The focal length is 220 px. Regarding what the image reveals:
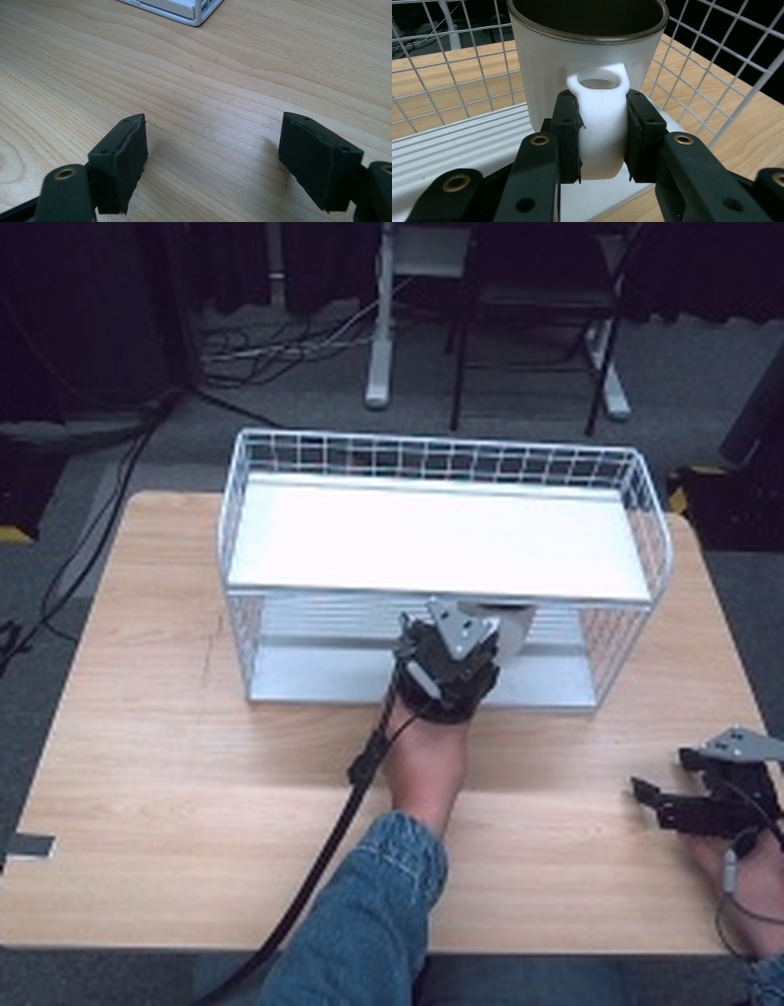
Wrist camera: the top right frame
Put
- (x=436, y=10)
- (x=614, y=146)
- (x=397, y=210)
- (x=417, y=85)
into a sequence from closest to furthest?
1. (x=614, y=146)
2. (x=397, y=210)
3. (x=417, y=85)
4. (x=436, y=10)

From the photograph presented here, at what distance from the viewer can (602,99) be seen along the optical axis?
0.088 m

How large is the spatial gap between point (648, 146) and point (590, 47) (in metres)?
0.046

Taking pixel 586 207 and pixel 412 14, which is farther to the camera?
pixel 412 14

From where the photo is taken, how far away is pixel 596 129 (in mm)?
84

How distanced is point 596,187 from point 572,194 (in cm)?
2.2

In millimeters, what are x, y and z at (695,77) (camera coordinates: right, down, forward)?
(175, -54, 359)

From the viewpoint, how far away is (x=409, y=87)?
284mm

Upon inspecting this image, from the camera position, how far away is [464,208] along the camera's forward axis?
0.049 m

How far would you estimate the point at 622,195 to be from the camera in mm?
188

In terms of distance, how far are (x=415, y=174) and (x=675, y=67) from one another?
0.376m

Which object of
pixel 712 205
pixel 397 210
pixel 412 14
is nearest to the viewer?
pixel 712 205

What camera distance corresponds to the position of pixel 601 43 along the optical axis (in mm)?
90

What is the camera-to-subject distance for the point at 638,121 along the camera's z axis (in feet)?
0.265

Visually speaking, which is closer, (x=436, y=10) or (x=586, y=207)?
(x=586, y=207)

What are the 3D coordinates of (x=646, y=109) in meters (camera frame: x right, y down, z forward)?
(0.022, 0.000, 0.083)

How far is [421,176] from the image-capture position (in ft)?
0.604

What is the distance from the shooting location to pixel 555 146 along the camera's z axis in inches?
2.70

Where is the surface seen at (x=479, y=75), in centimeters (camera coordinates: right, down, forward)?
(-15.8, -5.3, 31.6)

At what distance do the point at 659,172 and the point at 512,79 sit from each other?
27.9 centimetres

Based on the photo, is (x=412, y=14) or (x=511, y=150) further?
(x=412, y=14)

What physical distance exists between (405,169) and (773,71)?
308 mm

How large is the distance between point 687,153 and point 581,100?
43mm
